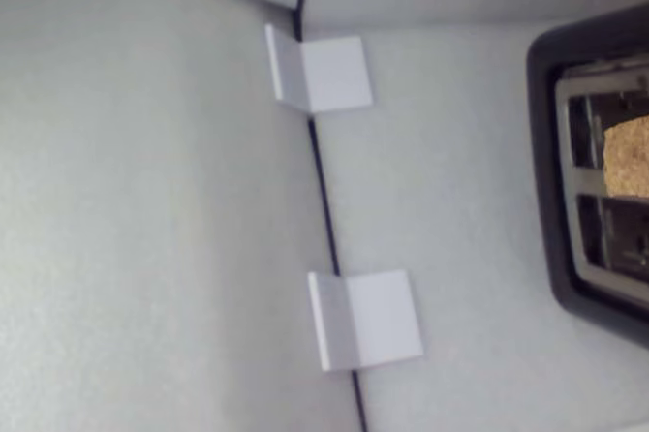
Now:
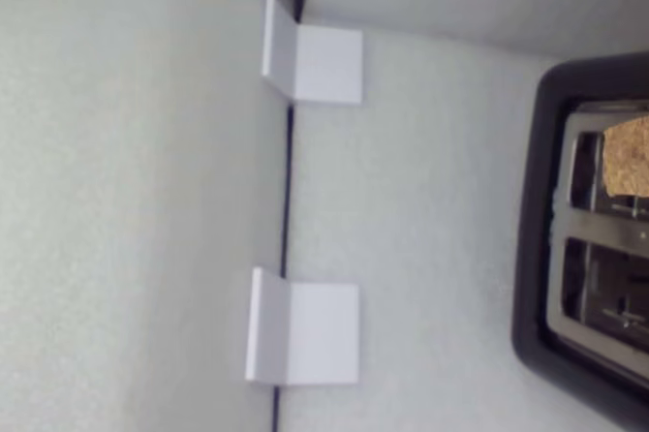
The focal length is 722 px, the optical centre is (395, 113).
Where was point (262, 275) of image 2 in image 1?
[316, 278]
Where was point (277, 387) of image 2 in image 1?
[354, 371]
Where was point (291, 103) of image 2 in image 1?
[310, 116]
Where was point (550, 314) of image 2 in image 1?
[578, 265]
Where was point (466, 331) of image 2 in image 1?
[509, 288]
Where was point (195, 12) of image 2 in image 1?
[204, 60]
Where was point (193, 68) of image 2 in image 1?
[214, 111]
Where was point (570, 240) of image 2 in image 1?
[580, 197]
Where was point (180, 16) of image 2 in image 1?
[193, 68]
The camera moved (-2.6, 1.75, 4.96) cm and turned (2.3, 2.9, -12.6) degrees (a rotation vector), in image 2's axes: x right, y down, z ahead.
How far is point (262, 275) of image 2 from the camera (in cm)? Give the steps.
In image 1: (316, 278)
Lens distortion: small
With the camera's turn undone = (316, 278) rotated by (-2.3, -2.9, 12.6) degrees = (240, 284)
Disparity in x = 240 − 262 = -22 px
Pixels from centre = 240 − 395 = -155 px
Depth = (focal length × move right − pixels from centre × move ahead) / disparity = (722 × (-2.6) − (-155) × 4.96) / (-22) = (-1877.2 − (-768.8)) / (-22) = -1108.4 / (-22) = 50.4 cm
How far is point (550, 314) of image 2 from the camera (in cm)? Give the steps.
In image 1: (578, 265)
Lens distortion: small
With the camera's turn undone = (578, 265) rotated by (-2.3, -2.9, 12.6) degrees = (501, 326)
Disparity in x = 501 − 550 = -49 px
Pixels from centre = 501 − 395 = 106 px
Depth = (focal length × move right − pixels from centre × move ahead) / disparity = (722 × (-2.6) − 106 × 4.96) / (-49) = (-1877.2 − 525.76) / (-49) = -2402.96 / (-49) = 49.0 cm
